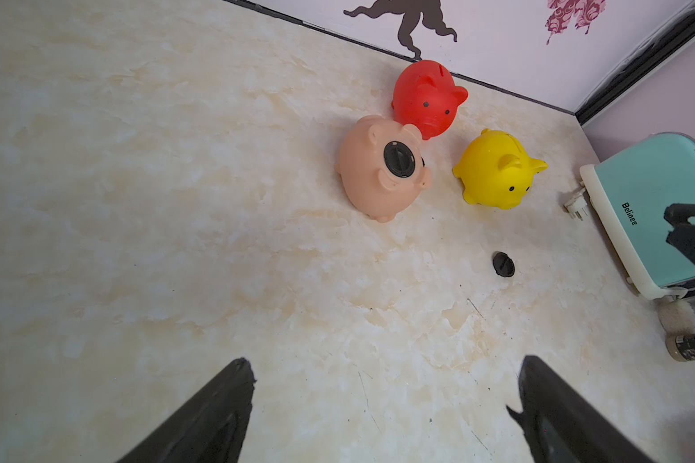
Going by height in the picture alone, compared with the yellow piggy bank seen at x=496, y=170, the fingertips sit lower.
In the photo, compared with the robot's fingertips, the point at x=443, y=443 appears lower.
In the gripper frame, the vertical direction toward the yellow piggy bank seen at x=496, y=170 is down.
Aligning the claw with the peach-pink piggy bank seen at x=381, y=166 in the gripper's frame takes 1 millimetre to the left and 25 millimetres down.
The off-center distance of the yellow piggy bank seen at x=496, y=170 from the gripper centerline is 167 millimetres to the right.
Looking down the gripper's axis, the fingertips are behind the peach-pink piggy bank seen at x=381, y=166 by 253 millimetres.
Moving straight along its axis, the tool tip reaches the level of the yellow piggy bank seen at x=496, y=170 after 350 millimetres.
